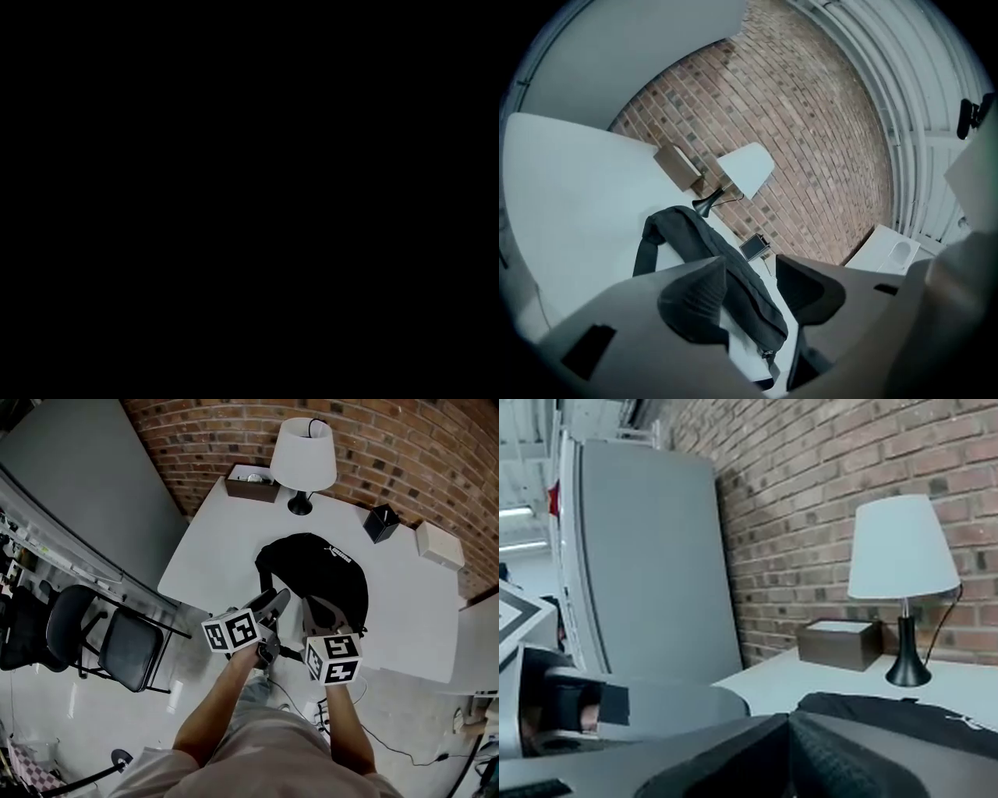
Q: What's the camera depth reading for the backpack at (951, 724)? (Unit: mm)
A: 217 millimeters
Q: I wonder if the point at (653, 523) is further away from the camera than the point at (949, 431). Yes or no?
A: Yes
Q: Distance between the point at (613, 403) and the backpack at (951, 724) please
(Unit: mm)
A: 2712 millimeters
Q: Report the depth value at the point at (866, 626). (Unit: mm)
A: 586 millimeters
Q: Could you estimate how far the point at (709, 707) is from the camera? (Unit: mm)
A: 130 millimeters
